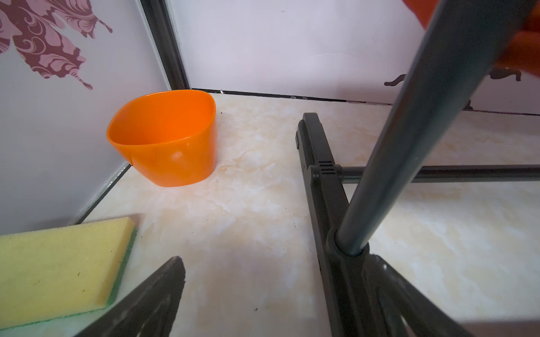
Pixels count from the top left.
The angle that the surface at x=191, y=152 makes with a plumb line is 7°.
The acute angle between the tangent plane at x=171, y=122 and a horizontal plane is 77°.
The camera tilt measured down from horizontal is 46°.
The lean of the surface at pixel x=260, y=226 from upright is 90°.
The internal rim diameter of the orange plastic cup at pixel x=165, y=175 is 11.0 centimetres.
